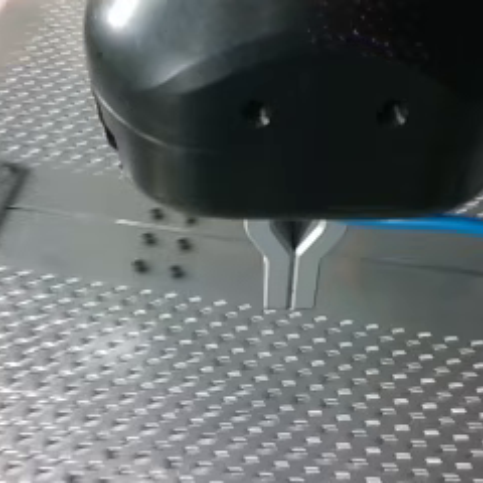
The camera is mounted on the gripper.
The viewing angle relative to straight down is 40 deg.
